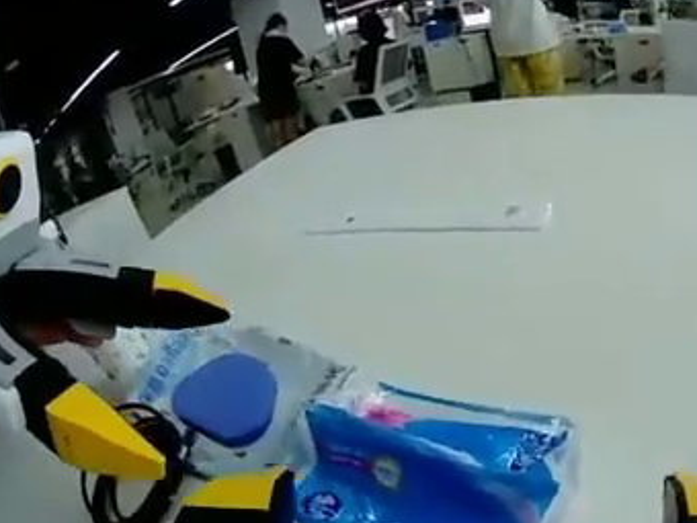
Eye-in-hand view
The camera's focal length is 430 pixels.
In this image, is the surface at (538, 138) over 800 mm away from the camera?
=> No
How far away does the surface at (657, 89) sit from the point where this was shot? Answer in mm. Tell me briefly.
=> Close to 1826 mm.
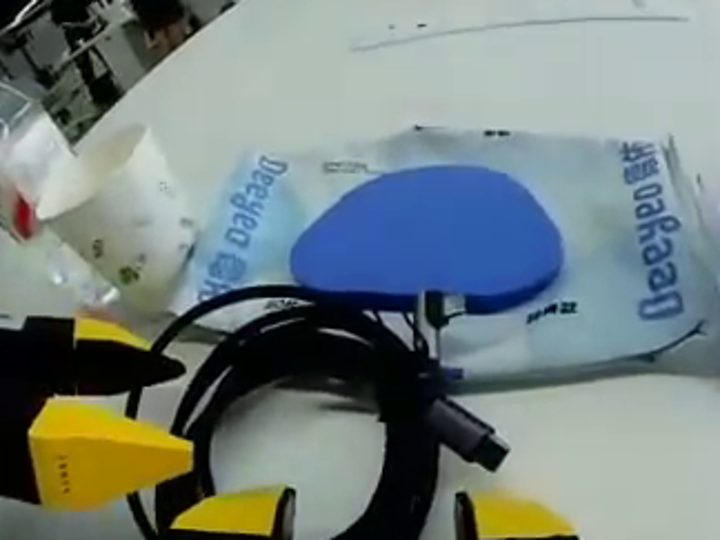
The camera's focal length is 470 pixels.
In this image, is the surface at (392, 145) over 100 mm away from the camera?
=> Yes
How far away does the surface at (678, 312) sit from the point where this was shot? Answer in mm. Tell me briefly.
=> Close to 121 mm.
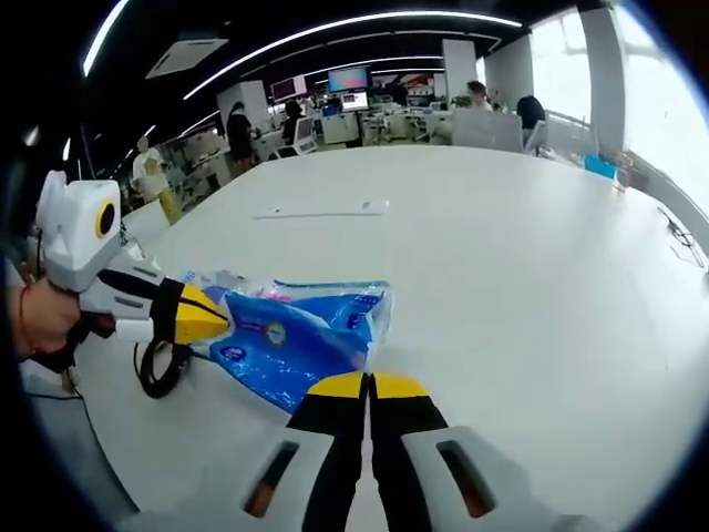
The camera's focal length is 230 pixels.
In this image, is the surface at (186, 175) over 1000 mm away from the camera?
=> Yes
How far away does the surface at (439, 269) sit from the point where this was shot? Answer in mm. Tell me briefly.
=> Close to 277 mm.
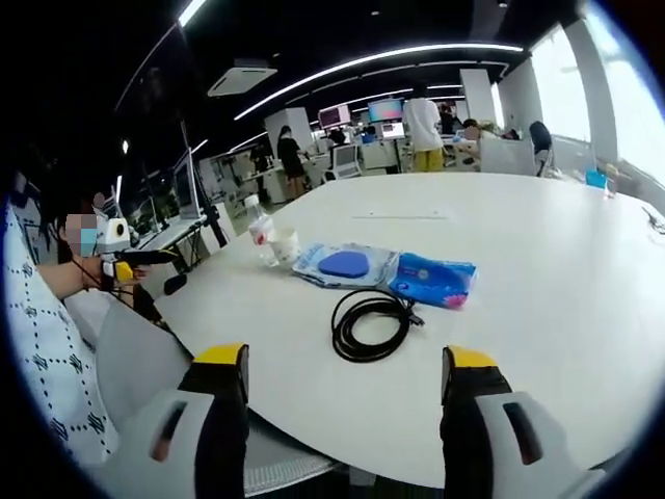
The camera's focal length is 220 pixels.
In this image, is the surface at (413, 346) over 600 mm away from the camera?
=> No
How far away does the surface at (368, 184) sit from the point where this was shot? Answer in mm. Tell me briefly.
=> Close to 1038 mm.
